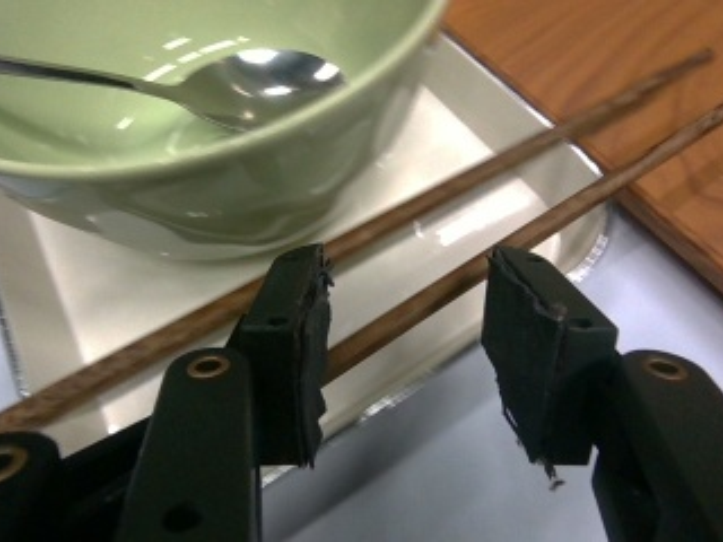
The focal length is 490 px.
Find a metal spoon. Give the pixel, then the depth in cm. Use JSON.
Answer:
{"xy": [224, 84], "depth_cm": 13.6}

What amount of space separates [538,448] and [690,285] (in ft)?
0.284

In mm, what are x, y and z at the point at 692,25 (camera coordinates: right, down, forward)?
(118, -88, 174)

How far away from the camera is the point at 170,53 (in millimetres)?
156

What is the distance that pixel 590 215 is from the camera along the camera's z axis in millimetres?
130

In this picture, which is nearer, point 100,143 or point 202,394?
point 202,394

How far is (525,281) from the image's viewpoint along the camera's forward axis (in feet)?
0.273

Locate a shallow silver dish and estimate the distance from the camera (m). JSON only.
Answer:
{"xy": [75, 296], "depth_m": 0.139}

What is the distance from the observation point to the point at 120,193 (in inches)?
3.18

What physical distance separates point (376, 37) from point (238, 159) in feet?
0.281

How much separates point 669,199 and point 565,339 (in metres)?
0.098

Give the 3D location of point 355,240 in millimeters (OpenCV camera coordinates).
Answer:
(-2, -9, 139)

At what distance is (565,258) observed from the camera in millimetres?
132

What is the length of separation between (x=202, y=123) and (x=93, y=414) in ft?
0.296

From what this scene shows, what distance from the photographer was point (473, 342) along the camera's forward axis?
10.8 cm

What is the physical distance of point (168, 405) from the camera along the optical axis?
6.2 centimetres

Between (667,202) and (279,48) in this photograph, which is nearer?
(667,202)

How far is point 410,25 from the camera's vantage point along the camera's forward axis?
0.396ft

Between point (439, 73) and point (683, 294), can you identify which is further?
point (439, 73)
